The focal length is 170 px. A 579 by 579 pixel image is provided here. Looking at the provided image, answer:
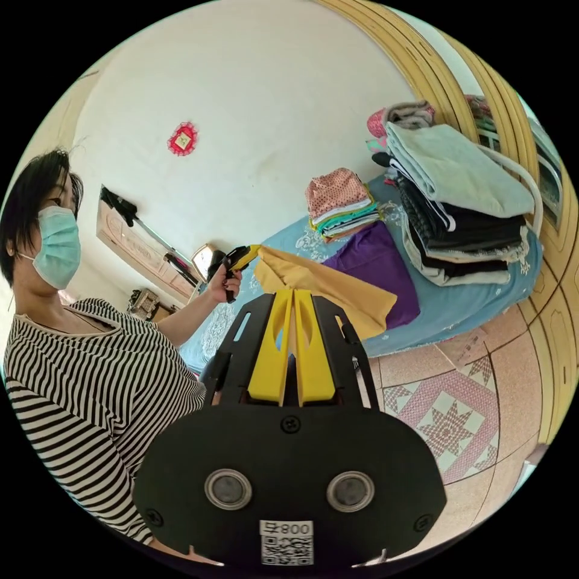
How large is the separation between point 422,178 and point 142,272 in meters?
3.523

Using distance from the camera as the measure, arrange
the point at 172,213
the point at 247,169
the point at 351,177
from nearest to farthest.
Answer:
1. the point at 351,177
2. the point at 247,169
3. the point at 172,213

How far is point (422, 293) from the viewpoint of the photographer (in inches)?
20.67

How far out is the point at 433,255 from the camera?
432 millimetres

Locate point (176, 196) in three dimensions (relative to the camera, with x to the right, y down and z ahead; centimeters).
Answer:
(-117.7, -98.8, 130.6)

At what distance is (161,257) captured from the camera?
2013 millimetres

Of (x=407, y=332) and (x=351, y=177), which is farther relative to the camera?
(x=351, y=177)

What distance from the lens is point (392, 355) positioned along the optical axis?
1.045 m

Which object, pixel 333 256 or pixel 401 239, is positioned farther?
pixel 333 256

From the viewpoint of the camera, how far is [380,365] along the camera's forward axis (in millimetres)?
1069

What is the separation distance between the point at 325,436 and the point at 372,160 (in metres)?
1.598

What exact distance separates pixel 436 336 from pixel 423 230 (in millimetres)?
487

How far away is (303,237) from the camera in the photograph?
4.038 feet

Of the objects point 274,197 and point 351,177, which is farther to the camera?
point 274,197

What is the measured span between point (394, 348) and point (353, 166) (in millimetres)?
1343

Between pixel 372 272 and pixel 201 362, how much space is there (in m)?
1.397

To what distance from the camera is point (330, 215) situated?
33.78 inches

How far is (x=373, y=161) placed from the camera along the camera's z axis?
100.9 centimetres

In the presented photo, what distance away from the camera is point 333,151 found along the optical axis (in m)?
1.006

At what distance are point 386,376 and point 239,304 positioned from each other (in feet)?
3.922

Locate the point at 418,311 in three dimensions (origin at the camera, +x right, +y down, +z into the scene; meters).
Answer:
(0.455, 0.060, 0.509)

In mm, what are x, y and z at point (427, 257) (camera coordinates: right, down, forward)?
(465, -129, 466)

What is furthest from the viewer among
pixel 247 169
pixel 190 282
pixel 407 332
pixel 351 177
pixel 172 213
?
pixel 190 282
